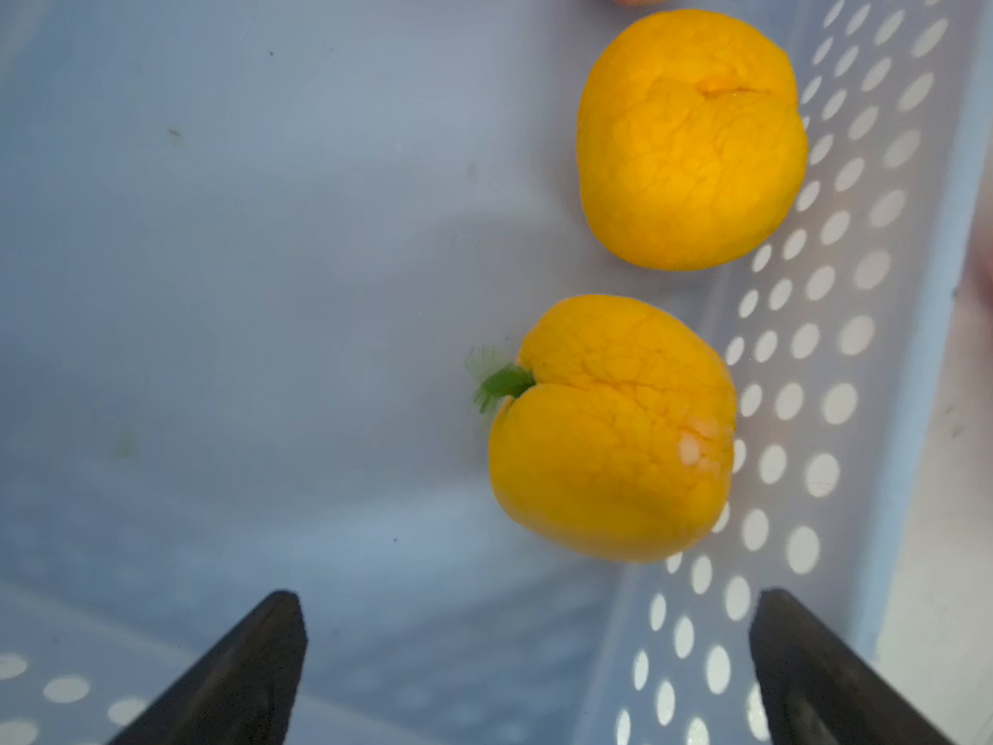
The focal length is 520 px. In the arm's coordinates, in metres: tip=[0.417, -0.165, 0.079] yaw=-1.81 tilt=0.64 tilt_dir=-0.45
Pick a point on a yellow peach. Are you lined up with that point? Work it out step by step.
Yellow peach: pixel (610, 431)
Going straight down, the gripper lands at: (498, 540)
Error right in the image ~ 0.018 m
Error up in the image ~ 0.032 m
Image right, in the arm's axes = (cos(yaw), sin(yaw)) = (cos(-1.81), sin(-1.81)) = (-0.237, -0.972)
Image up, in the arm's axes = (-sin(yaw), cos(yaw)) = (0.972, -0.237)
Move = error right * image right + error up * image up = 0.018 * (-0.237, -0.972) + 0.032 * (0.972, -0.237) = (0.027, -0.025) m
New position = tip + move = (0.417, -0.165) + (0.027, -0.025) = (0.444, -0.190) m
Length of the move = sqrt(0.027**2 + (-0.025)**2) = 0.037 m
Lined up (within 0.02 m)? 0.037 >= 0.02, so no
